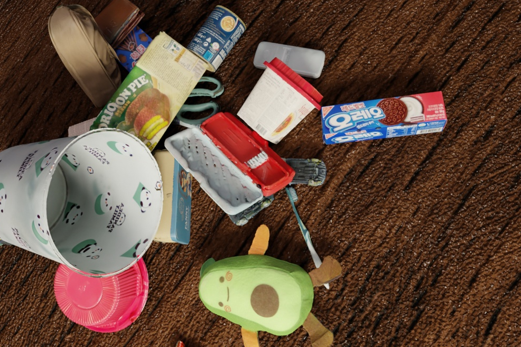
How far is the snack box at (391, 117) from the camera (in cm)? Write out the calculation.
Endpoints: (322, 126), (446, 111)
True size ≈ 21.9 cm
Apparent size = √((446 - 322)² + (126 - 111)²) = 125 px
Focal length ≈ 480 px
Depth = focal length · true size / apparent size = 480 · 21.9 / 125 = 84.1 cm
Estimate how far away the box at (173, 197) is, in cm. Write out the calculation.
Endpoints: (167, 150), (167, 242)
True size ≈ 17.1 cm
Apparent size = 242 - 150 = 92 px
Depth = focal length · true size / apparent size = 480 · 17.1 / 92 = 89.2 cm
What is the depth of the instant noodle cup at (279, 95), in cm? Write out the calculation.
Endpoints: (264, 62), (320, 109)
True size ≈ 13.3 cm
Apparent size = √((320 - 264)² + (109 - 62)²) = 73 px
Depth = focal length · true size / apparent size = 480 · 13.3 / 73 = 87.5 cm
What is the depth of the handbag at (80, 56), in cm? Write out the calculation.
Endpoints: (57, 7), (112, 94)
True size ≈ 20.5 cm
Apparent size = √((112 - 57)² + (94 - 7)²) = 103 px
Depth = focal length · true size / apparent size = 480 · 20.5 / 103 = 95.5 cm
